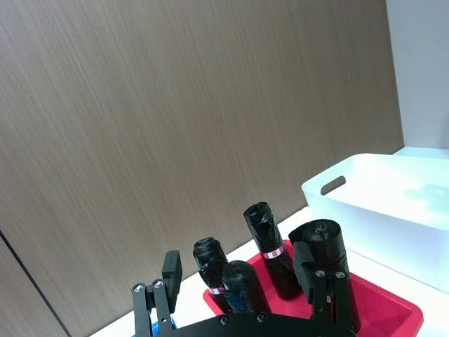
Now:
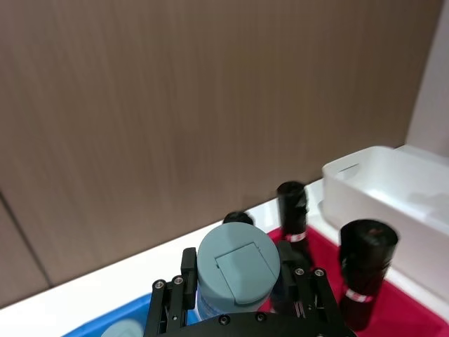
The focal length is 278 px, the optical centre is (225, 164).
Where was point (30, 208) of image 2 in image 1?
[45, 270]
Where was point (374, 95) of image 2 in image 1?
[347, 109]
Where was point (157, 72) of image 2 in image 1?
[130, 138]
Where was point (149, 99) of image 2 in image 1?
[128, 161]
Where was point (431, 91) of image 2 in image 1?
[408, 91]
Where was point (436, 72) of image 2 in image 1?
[405, 73]
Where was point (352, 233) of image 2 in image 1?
[301, 234]
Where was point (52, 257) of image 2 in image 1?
[69, 312]
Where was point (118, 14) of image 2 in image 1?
[90, 103]
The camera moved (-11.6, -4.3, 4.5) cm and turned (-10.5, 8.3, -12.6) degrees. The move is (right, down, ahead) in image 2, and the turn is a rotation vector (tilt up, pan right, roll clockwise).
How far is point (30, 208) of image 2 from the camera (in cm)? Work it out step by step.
Match in image 1: (45, 270)
Lens distortion: small
With the camera's turn undone = (45, 270) rotated by (10.5, -8.3, 12.6) degrees = (-24, 175)
Disparity in x = -24 - 30 = -54 px
Pixels from centre = -24 - 225 = -249 px
Depth = (focal length * move right - pixels from centre * move ahead) / disparity = (278 * (-11.6) - (-249) * 4.5) / (-54) = (-3224.8 - (-1120.5)) / (-54) = -2104.3 / (-54) = 39.0 cm
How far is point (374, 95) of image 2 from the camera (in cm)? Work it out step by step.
Match in image 1: (347, 109)
Lens distortion: small
With the camera's turn undone = (347, 109) rotated by (10.5, -8.3, 12.6) degrees = (320, 82)
Disparity in x = 320 - 374 = -54 px
Pixels from centre = 320 - 225 = 95 px
Depth = (focal length * move right - pixels from centre * move ahead) / disparity = (278 * (-11.6) - 95 * 4.5) / (-54) = (-3224.8 - 427.5) / (-54) = -3652.3 / (-54) = 67.6 cm
